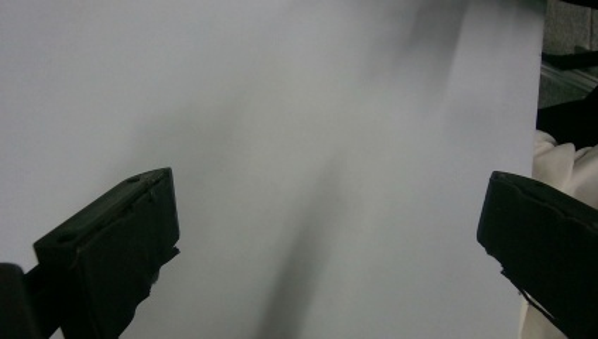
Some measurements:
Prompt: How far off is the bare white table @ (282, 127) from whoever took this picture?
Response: ~20.3cm

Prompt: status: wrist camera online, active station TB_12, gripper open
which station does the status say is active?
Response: TB_12

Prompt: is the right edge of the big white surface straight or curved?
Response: pretty much straight

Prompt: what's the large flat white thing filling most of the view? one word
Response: table

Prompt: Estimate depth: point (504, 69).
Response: ~25.1cm

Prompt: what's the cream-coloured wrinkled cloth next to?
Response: it's next to the right edge of the big white surface, by the black gripper finger.

